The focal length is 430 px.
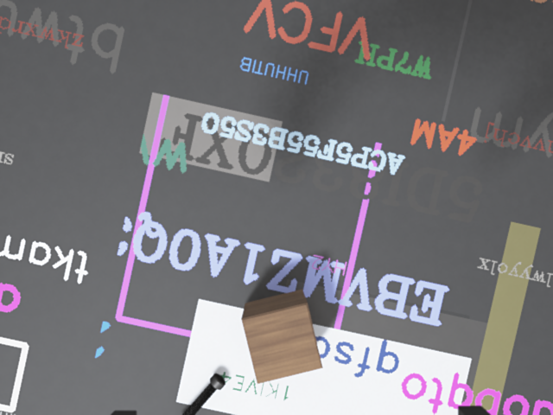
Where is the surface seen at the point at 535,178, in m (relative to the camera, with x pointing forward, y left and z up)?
(0.257, -0.153, 0.017)

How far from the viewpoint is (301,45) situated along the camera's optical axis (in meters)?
0.254

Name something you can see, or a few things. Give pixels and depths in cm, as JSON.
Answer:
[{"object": "bolt", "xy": [206, 394], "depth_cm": 25.0}, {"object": "cube", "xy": [281, 336], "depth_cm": 22.2}]

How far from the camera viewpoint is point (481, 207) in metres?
0.257

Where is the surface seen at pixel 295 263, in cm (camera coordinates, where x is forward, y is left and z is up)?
(25.6, -1.1, -3.3)

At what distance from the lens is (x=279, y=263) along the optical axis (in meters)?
0.256

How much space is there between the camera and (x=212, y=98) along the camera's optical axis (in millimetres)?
254

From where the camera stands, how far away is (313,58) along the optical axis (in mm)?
254

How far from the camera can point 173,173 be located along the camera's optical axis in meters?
0.254

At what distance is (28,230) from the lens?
0.834 feet

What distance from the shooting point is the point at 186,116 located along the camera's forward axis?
0.833 ft

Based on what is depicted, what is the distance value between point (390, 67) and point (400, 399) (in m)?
0.197

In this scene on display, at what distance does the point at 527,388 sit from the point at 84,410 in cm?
26.4

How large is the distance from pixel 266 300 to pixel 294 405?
0.221 feet

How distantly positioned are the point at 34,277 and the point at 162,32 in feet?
0.533
